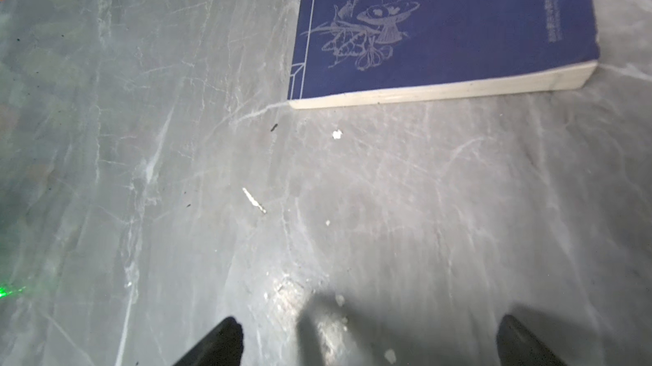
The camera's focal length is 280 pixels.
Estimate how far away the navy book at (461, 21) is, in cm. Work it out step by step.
Actual size ~ 13.2 cm
Opposite edges: (298, 21), (595, 21)
Size in pixels = 595 - 298 = 297 px
Distance = focal length * actual size / size in pixels = 280 * 13.2 / 297 = 12.4 cm
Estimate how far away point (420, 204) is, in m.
0.118
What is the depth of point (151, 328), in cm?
13.3
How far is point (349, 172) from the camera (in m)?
0.130
